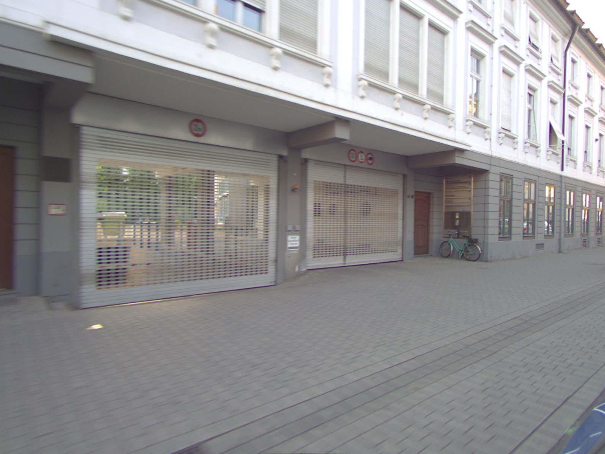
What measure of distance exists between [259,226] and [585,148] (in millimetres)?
20868

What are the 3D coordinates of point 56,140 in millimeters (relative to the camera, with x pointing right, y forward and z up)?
(-4442, 6779, 1508)

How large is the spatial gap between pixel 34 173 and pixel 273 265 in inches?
216

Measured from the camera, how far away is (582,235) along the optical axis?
20.9 m

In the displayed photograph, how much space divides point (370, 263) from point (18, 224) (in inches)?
363

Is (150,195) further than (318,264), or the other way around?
(318,264)

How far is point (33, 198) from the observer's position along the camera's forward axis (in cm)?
672

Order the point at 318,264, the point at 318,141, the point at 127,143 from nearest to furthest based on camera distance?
1. the point at 127,143
2. the point at 318,141
3. the point at 318,264

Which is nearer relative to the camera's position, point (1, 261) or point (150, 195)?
point (1, 261)

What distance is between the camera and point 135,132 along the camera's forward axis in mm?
7689

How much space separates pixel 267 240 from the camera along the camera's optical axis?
9782 mm

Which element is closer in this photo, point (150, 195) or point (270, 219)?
point (150, 195)

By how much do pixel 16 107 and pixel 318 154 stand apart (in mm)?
6864

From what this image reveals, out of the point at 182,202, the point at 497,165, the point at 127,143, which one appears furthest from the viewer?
the point at 497,165

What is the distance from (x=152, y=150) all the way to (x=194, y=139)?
953 mm

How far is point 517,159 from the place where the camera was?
15.1 meters

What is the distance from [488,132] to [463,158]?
2.05 meters

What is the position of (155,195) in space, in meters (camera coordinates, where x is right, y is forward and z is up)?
(-3.12, 7.96, 0.63)

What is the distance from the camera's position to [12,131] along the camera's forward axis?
6.50 m

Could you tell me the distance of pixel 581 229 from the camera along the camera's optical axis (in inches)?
825

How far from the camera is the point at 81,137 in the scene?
23.0 ft

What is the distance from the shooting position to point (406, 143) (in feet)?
38.1

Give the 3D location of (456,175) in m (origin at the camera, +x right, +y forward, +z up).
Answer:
(6.10, 14.82, 1.95)
